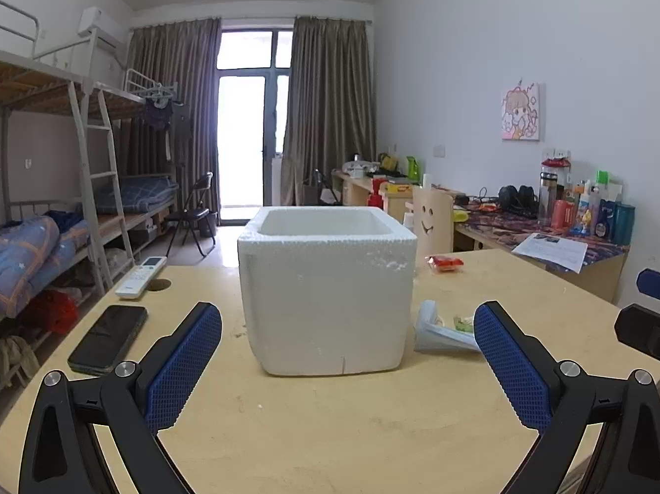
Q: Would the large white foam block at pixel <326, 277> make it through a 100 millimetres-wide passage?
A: No.
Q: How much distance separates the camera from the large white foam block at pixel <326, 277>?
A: 284 millimetres.
